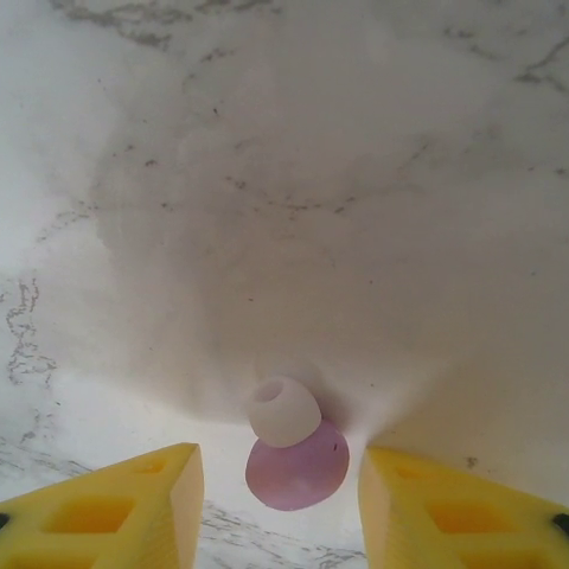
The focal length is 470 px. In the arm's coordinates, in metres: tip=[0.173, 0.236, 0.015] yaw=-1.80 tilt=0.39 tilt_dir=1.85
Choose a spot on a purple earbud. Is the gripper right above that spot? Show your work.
Purple earbud: at (299, 472)
Where the gripper would land: (285, 460)
Offset right in the image ≈ 0.005 m
Offset up in the image ≈ 0.008 m, after correcting for the viewing angle (in raw pixels, the point is below the landing spot)
Image right, in the arm's axes = (cos(yaw), sin(yaw)) = (cos(-1.80), sin(-1.80)) = (-0.227, -0.974)
Image up, in the arm's axes = (-sin(yaw), cos(yaw)) = (0.974, -0.227)
Move = offset right × image right + offset up × image up = 0.005 × (-0.227, -0.974) + 0.008 × (0.974, -0.227) = (0.007, -0.007) m
Goal = tip + move = (0.173, 0.236) + (0.007, -0.007) = (0.180, 0.229) m
Distance to move = √(0.007² + (-0.007)²) = 0.010 m
Lined up (within 0.02 m)? 0.010 < 0.02, so yes
